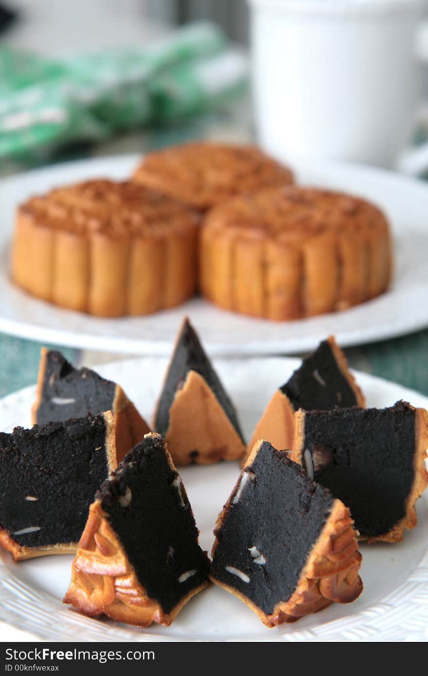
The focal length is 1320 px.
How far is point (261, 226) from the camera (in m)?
0.501
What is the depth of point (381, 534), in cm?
34.4
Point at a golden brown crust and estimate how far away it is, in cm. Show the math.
Position in the image: (294, 253)
Edges: (201, 258), (390, 247)
Size in the image = sqrt((390 - 201)^2 + (258 - 247)^2) = 189 px
Real size: about 7.2 cm
Distance = focal length * real size / size in the image = 1320 * 7.2 / 189 = 50.3 cm
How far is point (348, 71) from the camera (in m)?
0.617
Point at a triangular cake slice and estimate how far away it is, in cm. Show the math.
Position in the image: (139, 542)
Edges: (127, 622), (158, 435)
Size in the image = sqrt((158 - 127)^2 + (622 - 435)^2) = 190 px
Real size: about 4.6 cm
Distance = focal length * real size / size in the image = 1320 * 4.6 / 190 = 32.0 cm
